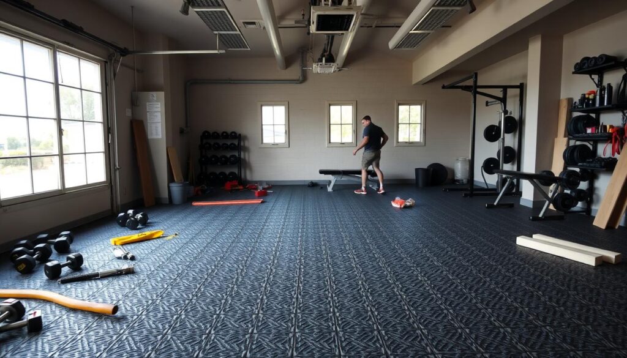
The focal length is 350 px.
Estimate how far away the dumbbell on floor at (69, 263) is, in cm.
293.6
